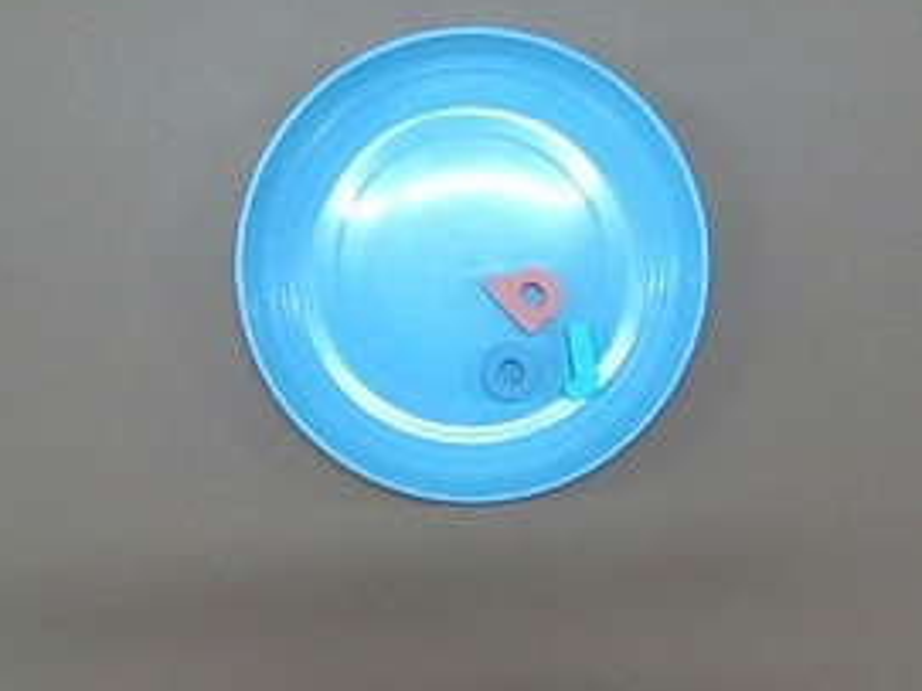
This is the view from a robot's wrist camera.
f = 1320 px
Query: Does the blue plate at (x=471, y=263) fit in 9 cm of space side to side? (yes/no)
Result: no
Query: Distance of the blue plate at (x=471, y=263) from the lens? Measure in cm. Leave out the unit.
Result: 57.0
